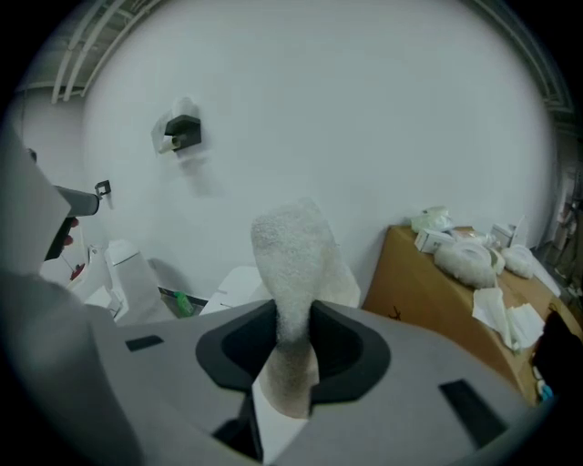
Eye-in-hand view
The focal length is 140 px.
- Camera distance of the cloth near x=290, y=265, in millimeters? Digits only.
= 103
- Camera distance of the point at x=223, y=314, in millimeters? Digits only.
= 72
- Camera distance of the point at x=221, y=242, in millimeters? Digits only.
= 594
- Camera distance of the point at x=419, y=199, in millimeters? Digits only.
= 406
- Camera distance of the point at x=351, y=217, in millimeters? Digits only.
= 474
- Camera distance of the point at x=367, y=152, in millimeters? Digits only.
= 373
